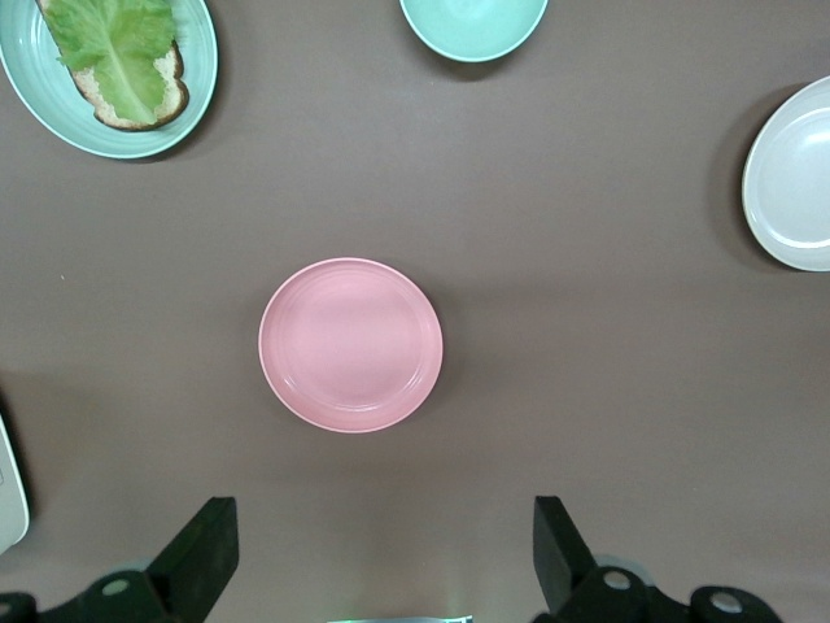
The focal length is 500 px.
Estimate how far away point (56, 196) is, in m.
0.515
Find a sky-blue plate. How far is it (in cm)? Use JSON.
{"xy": [42, 81], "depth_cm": 47.9}
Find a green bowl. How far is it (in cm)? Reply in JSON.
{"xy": [468, 31], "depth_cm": 47.3}
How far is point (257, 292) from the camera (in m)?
0.545
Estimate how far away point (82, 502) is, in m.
0.605
